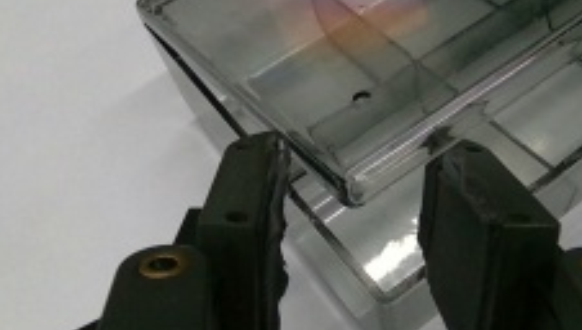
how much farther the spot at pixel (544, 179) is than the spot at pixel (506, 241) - 0.053m
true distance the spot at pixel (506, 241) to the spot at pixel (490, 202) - 0.007m
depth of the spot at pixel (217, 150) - 0.203m
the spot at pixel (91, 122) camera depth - 0.224m
